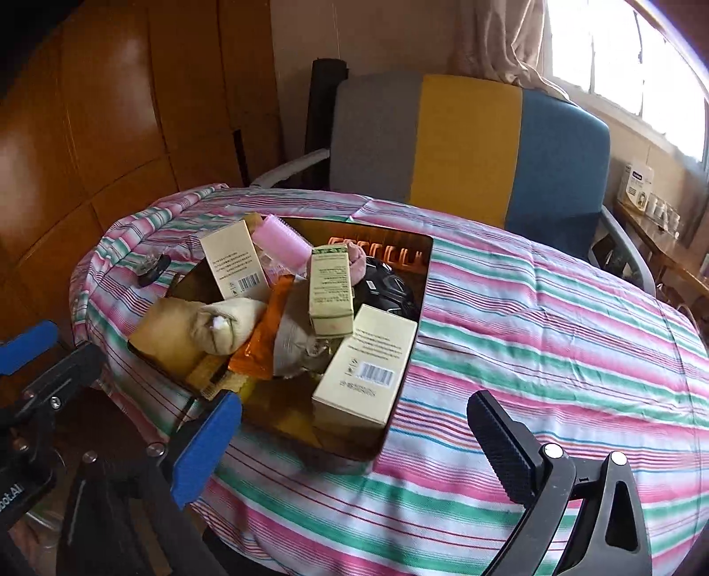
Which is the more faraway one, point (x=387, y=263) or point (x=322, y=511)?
point (x=387, y=263)
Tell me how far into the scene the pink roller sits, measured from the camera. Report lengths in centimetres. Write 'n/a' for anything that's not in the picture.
26.7
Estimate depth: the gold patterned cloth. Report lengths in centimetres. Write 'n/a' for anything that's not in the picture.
n/a
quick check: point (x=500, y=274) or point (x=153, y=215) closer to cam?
point (x=500, y=274)
